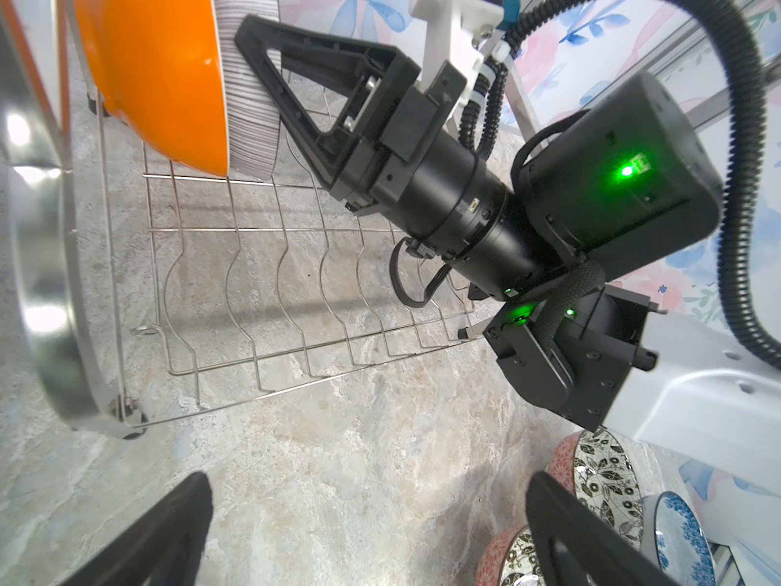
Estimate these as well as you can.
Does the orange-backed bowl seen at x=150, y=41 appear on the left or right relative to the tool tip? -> left
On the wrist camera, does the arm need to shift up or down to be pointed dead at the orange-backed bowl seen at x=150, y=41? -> up
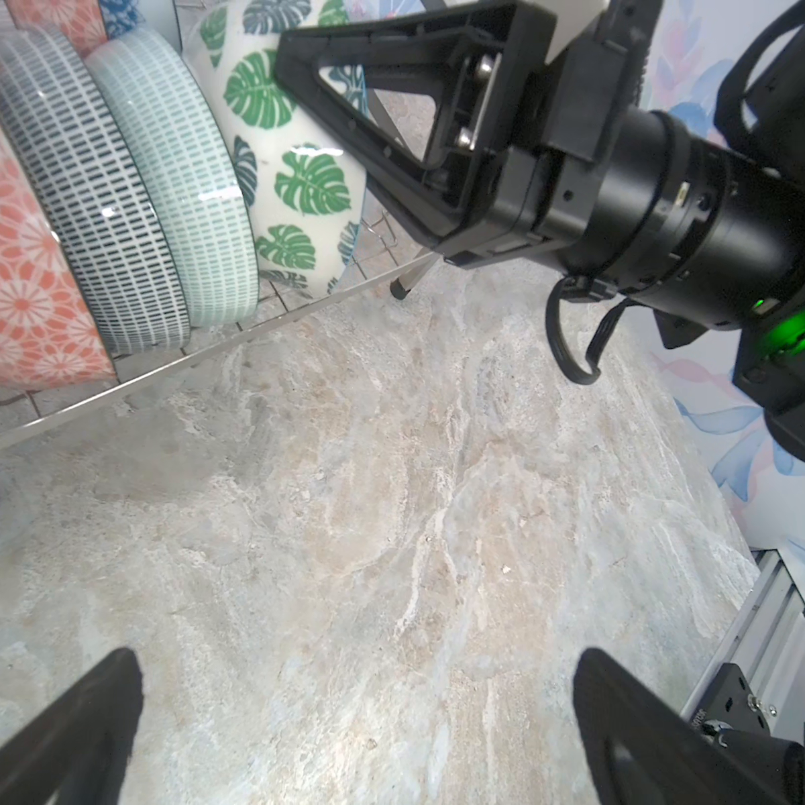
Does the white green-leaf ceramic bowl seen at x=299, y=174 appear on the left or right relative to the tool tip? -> left
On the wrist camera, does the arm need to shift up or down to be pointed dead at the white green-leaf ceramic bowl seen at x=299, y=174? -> up
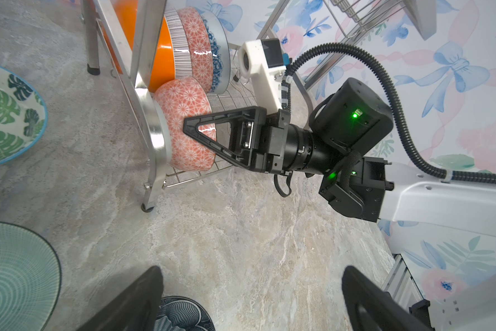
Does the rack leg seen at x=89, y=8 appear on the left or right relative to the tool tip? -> left
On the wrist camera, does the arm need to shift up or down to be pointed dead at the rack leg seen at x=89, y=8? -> up
